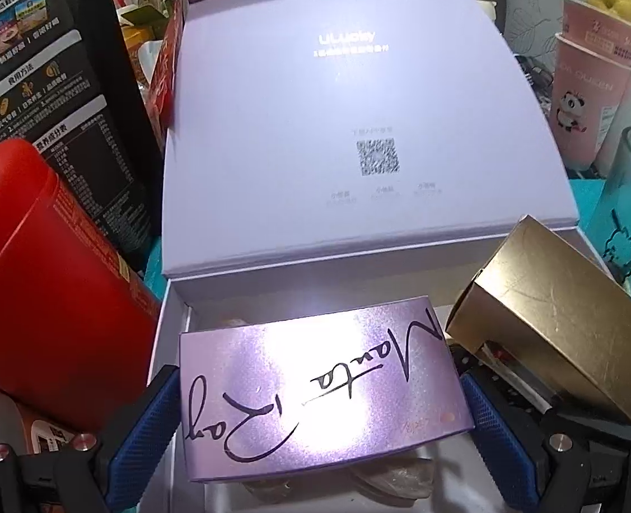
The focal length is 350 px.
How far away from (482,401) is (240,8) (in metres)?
0.269

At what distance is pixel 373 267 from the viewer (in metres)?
0.159

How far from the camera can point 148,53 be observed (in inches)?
11.54

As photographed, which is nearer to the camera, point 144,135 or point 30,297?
point 30,297

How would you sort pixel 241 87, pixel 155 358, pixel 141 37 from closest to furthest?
pixel 155 358 → pixel 241 87 → pixel 141 37

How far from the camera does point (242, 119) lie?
0.171 meters

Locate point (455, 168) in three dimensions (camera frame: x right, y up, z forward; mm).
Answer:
(69, 44, 157)

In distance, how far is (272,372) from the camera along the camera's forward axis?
3.91 inches

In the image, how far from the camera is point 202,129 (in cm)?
17.2

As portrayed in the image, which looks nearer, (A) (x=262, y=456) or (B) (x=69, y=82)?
(A) (x=262, y=456)

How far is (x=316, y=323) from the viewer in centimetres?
10.9

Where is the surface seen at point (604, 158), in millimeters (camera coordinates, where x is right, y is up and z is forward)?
(310, 111, 261)

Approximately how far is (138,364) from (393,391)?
125 mm

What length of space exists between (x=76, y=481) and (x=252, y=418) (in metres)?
0.054

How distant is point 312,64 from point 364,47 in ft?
0.112

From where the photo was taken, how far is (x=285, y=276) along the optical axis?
15.9 centimetres

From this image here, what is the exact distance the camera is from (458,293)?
0.590ft

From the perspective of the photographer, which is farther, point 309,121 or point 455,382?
point 309,121

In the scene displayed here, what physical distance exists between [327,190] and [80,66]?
0.554ft

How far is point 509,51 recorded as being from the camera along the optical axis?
0.174 meters

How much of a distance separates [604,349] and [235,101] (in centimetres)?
20.2

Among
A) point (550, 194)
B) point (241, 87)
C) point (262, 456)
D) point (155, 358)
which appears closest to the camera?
point (262, 456)

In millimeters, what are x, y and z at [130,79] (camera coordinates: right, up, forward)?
(-119, 115, 177)
